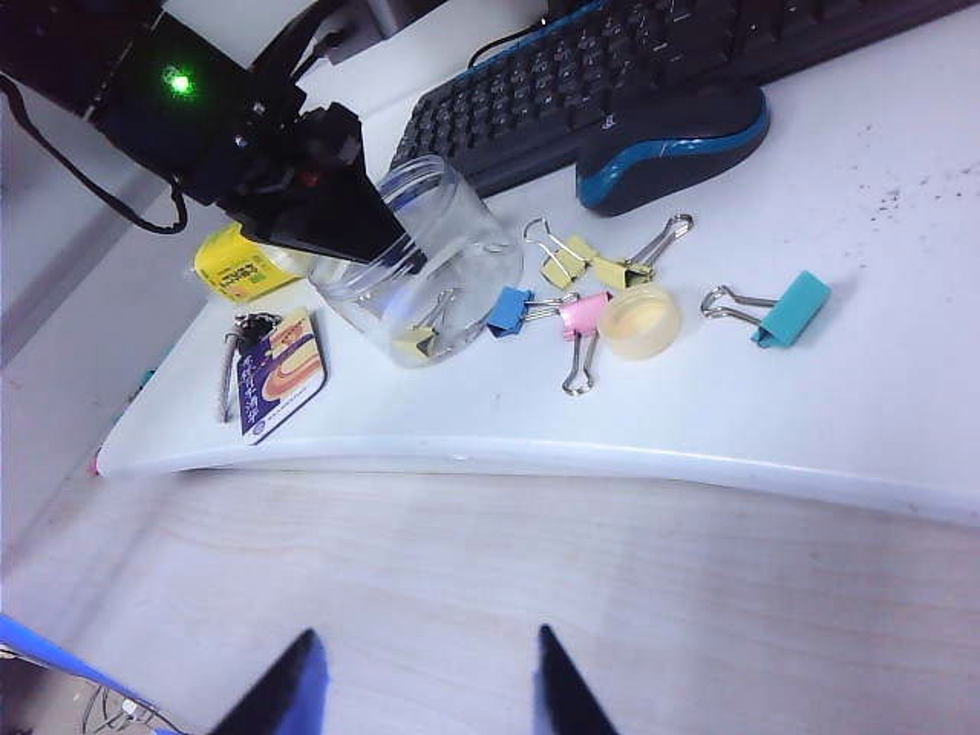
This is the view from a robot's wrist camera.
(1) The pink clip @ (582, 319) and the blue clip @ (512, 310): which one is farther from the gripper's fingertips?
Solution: The blue clip.
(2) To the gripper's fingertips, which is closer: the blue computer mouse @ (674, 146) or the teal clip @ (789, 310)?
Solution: The teal clip.
